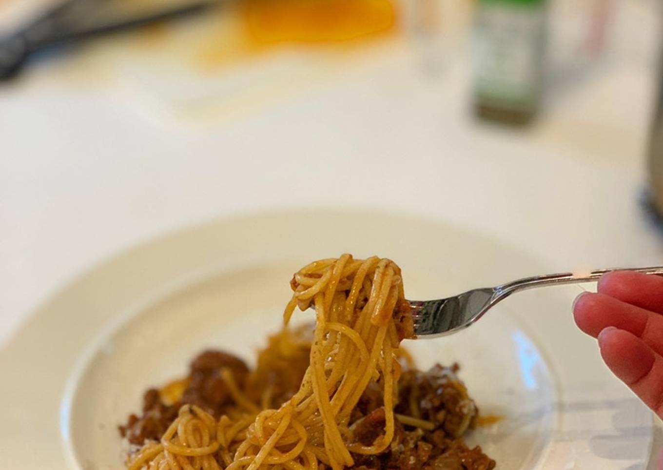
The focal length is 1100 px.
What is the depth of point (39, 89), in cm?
83.4
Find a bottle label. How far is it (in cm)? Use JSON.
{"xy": [508, 52], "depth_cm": 70.6}
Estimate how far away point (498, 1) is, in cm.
69.1
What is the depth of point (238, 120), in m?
0.781
